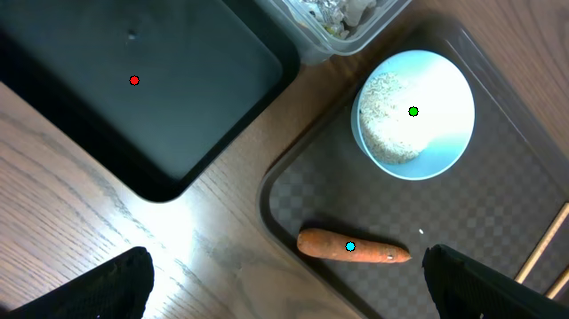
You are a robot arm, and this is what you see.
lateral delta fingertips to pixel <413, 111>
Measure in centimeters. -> right by 13.4 centimetres
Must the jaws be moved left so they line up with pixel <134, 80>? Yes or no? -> yes
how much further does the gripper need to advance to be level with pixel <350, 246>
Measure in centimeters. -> 15.1 centimetres
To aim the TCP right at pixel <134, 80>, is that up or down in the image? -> up
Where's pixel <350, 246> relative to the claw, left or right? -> right
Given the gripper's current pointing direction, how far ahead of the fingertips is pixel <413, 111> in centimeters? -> 22.4 centimetres
